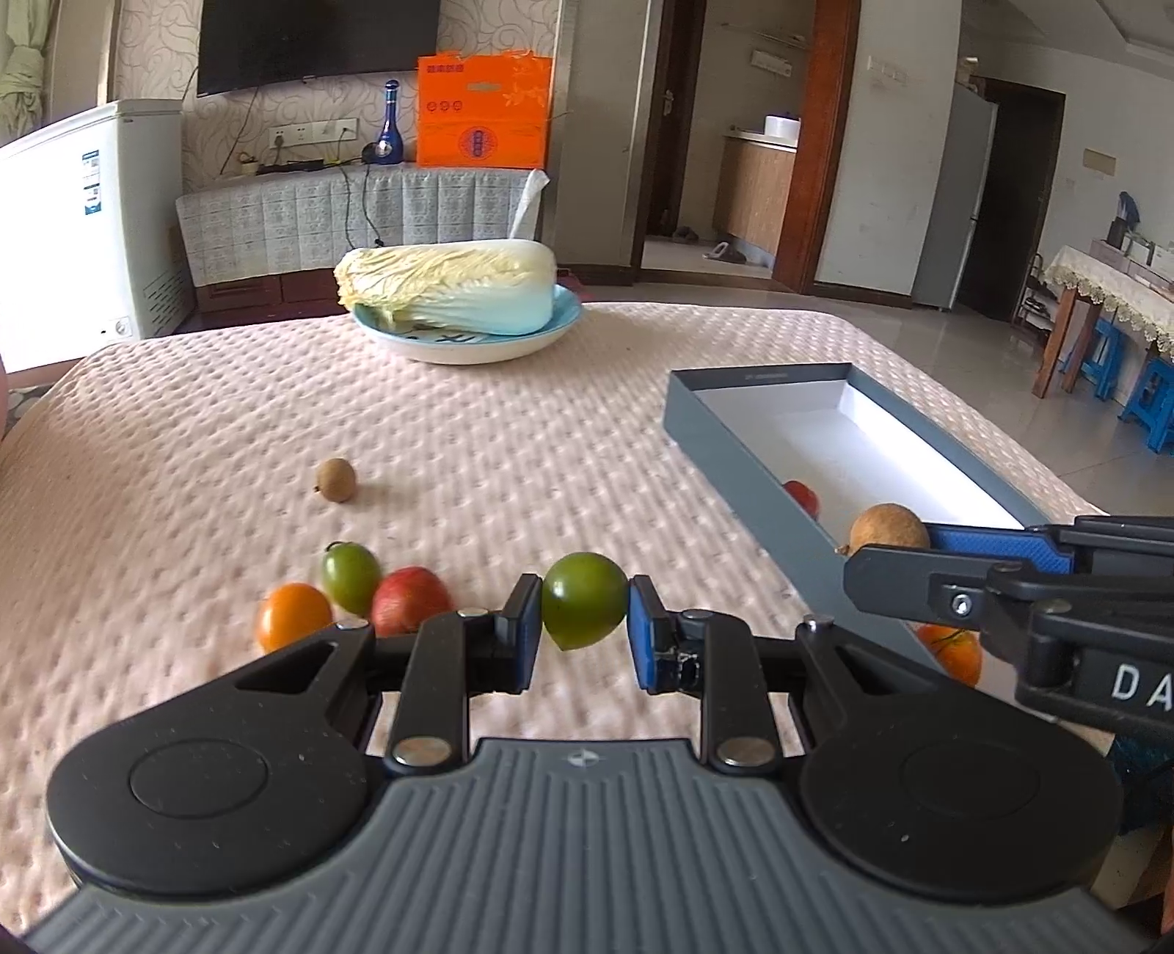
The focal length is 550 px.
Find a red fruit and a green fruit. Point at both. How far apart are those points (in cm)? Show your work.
Red fruit: pixel (409, 594), depth ≈ 19.8 cm
Green fruit: pixel (585, 588), depth ≈ 14.5 cm
Difference in the image plane ≈ 6.9 cm
Depth difference = 19.8 − 14.5 = 5.3 cm
Straight-line distance = √(difference in the image plane² + depth difference²) = √(6.9² + 5.3²) = 8.7 cm
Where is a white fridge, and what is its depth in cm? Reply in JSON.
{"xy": [972, 117], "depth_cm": 214.2}
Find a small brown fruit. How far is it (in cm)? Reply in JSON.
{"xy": [336, 481], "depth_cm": 27.0}
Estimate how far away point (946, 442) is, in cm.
32.2
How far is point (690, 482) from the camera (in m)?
0.33
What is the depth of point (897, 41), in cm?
180.5
